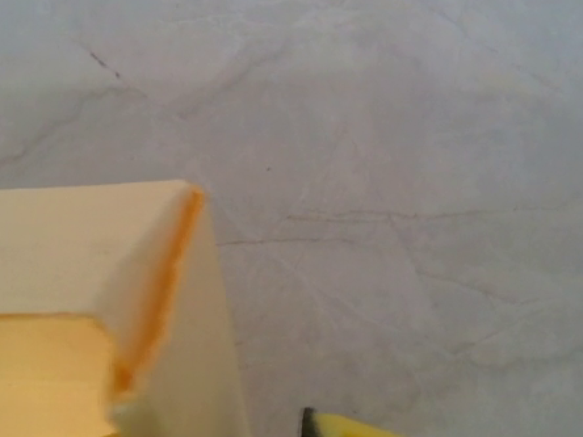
Which one is more in the foreground, pixel x=566, y=263 or pixel x=92, y=109?
pixel x=566, y=263

Work out how far pixel x=280, y=230 is from the camera's viewpoint.
about 6.0 in

I want to know how far pixel x=432, y=3 is from the camera.
about 6.5 in

From this vantage point, how far off is pixel x=464, y=57?
about 6.2 in

